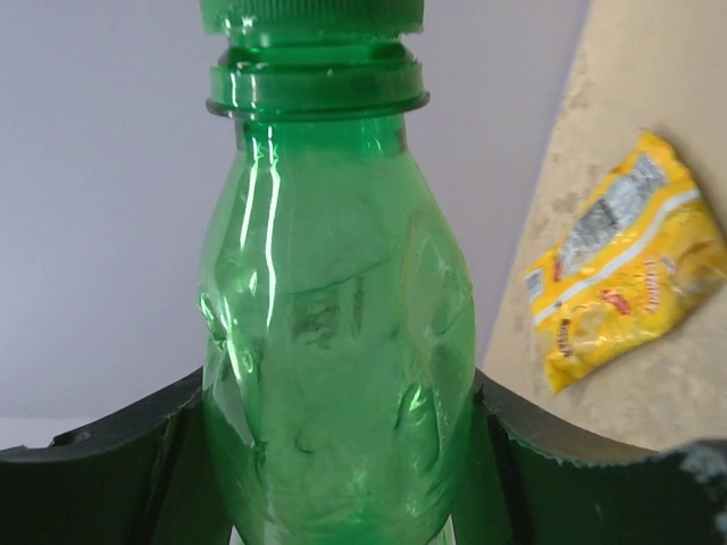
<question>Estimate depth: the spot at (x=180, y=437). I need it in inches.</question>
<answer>roughly 3.3 inches</answer>
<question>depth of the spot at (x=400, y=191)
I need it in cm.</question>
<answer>roughly 7.5 centimetres</answer>
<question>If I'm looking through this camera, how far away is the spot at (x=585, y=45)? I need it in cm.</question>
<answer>roughly 52.3 centimetres</answer>
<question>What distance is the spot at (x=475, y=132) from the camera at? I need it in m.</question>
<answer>roughly 0.573 metres</answer>
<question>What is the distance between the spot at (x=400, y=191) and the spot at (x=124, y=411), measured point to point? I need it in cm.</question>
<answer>roughly 7.0 centimetres</answer>
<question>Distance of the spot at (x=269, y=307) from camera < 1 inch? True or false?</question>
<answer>false</answer>
